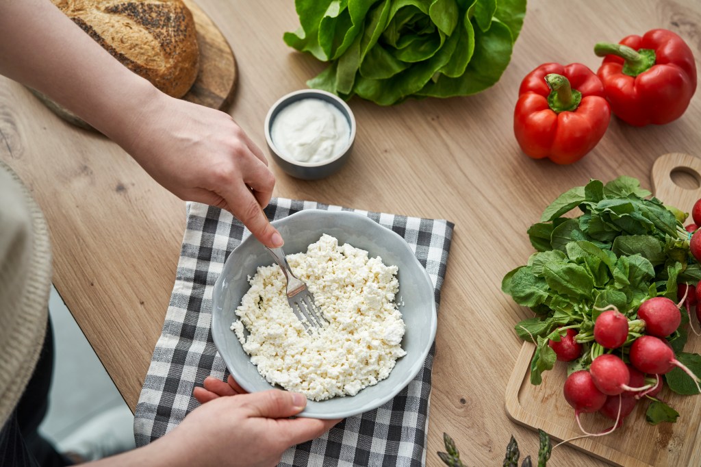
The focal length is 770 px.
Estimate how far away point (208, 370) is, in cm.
69.4
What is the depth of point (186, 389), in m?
0.688
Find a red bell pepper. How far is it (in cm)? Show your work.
Pixel: (560, 112)
Edge pixels: (542, 157), (580, 63)
Size in the image = √((580 - 542)² + (157 - 63)²) = 101 px
Actual size ≈ 10.1 cm
Depth = focal length × actual size / size in the image = 770 × 10.1 / 101 = 77.0 cm
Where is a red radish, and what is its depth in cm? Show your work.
Pixel: (584, 398)
Edge pixels: (576, 372), (595, 435)
Size in the image = √((595 - 576)² + (435 - 372)²) = 66 px
Actual size ≈ 5.7 cm
Depth = focal length × actual size / size in the image = 770 × 5.7 / 66 = 66.5 cm
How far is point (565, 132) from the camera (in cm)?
74.4
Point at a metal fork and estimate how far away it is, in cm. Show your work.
Pixel: (298, 294)
Edge pixels: (273, 248), (317, 327)
Size in the image = √((317 - 273)² + (327 - 248)²) = 90 px
Actual size ≈ 8.0 cm
Depth = focal length × actual size / size in the image = 770 × 8.0 / 90 = 68.4 cm
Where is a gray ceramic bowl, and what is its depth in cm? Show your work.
Pixel: (300, 241)
Edge pixels: (213, 289), (435, 317)
Size in the image = √((435 - 213)² + (317 - 289)²) = 224 px
Actual size ≈ 19.6 cm
Depth = focal length × actual size / size in the image = 770 × 19.6 / 224 = 67.4 cm
